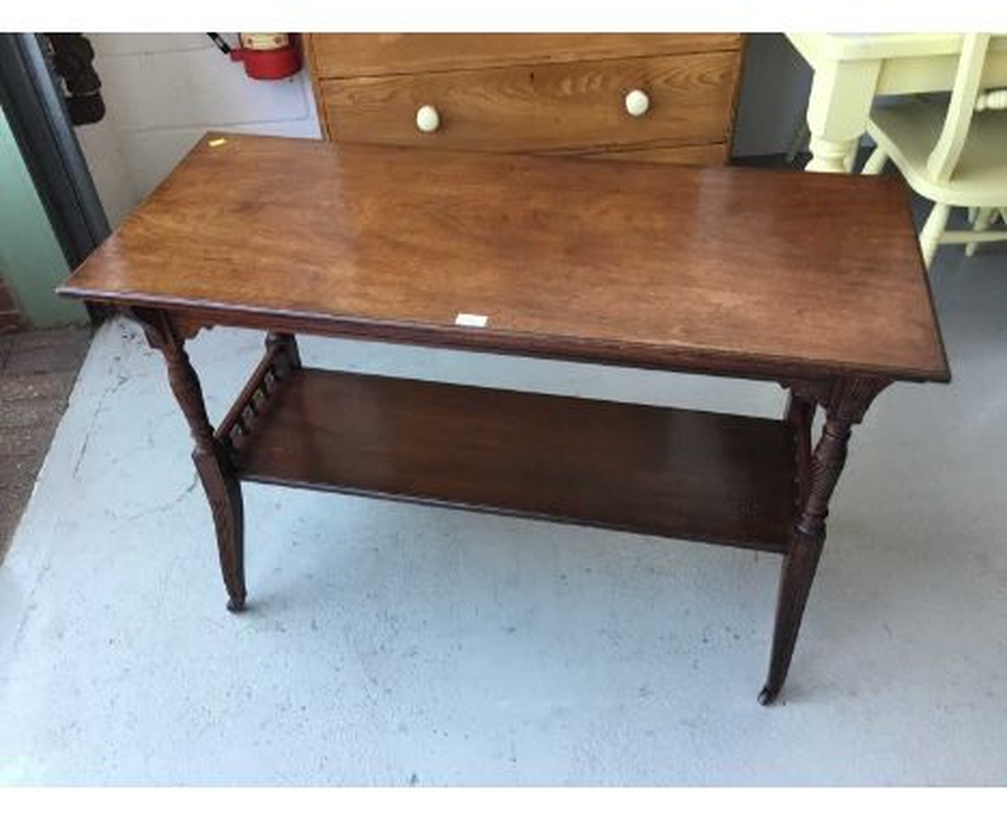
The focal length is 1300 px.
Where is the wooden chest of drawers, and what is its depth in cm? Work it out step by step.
Location: (530, 91)
Edges: (315, 87), (736, 95)
Size in the image = √((736 − 315)² + (95 − 87)²) = 421 px
Actual size ≈ 83.1 cm
Depth = focal length × actual size / size in the image = 1300 × 83.1 / 421 = 256.6 cm
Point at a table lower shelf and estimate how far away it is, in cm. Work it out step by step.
Location: (528, 455)
Edges: (252, 424), (795, 485)
Size in the image = √((795 − 252)² + (485 − 424)²) = 546 px
Actual size ≈ 88.2 cm
Depth = focal length × actual size / size in the image = 1300 × 88.2 / 546 = 210.0 cm
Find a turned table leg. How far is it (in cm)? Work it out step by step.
Location: (812, 508)
Edges: (769, 702), (842, 379)
Size in the image = √((842 − 769)² + (702 − 379)²) = 331 px
Actual size ≈ 47.0 cm
Depth = focal length × actual size / size in the image = 1300 × 47.0 / 331 = 184.6 cm
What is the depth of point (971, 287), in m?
2.874
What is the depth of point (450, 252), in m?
1.879
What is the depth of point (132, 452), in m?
2.532
